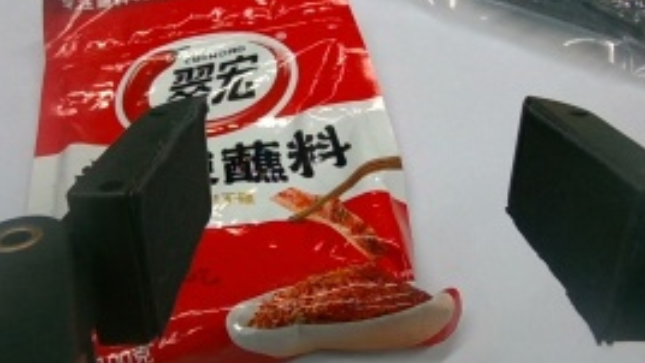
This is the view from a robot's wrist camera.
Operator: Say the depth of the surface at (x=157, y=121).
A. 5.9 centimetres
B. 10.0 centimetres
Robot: B
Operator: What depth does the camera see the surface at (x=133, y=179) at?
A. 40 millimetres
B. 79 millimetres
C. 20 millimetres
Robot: B
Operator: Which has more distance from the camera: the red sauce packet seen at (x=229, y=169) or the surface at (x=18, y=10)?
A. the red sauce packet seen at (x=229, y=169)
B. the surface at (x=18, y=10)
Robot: B
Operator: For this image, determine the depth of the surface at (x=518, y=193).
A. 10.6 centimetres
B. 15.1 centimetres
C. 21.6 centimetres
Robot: A
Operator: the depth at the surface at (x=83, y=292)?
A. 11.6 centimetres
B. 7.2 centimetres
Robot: B
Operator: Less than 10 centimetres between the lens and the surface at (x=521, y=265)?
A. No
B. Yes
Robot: A
